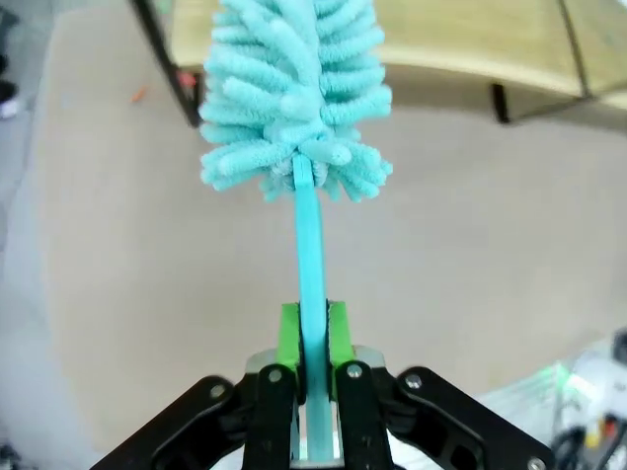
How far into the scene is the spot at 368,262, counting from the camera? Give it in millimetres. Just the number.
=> 419
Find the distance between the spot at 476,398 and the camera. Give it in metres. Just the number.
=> 0.461
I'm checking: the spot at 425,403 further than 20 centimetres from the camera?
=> No
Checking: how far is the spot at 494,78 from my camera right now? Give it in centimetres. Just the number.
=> 27.0
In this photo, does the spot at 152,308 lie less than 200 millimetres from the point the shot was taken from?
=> No
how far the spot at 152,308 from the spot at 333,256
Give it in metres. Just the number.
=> 0.218
